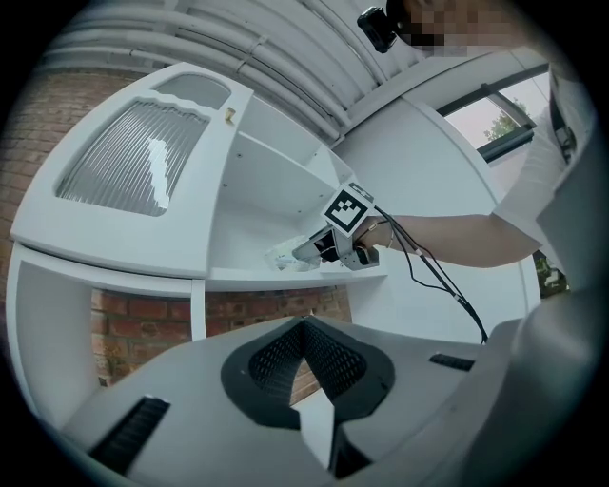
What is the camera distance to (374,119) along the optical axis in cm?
110.6

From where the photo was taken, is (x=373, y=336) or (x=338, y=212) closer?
(x=373, y=336)

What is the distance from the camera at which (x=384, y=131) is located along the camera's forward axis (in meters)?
1.022

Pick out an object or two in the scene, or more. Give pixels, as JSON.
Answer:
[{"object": "pack", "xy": [284, 256]}]

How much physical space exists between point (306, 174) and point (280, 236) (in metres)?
0.262

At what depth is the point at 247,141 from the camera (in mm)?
293

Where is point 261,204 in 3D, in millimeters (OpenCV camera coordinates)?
(-169, -154, 532)

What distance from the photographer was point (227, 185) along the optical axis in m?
0.411

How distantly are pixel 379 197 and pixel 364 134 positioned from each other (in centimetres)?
74.1

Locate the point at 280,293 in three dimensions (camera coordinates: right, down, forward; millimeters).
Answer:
(-102, 205, 568)

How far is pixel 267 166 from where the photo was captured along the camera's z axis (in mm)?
378

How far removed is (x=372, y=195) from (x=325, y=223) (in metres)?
0.759

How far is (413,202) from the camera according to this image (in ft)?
2.761

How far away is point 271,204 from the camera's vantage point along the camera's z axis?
55.0 cm

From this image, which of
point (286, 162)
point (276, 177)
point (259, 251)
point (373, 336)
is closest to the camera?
point (373, 336)

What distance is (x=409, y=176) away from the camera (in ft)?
2.847

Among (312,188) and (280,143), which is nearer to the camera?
(312,188)

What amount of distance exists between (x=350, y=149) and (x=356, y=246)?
1449 millimetres
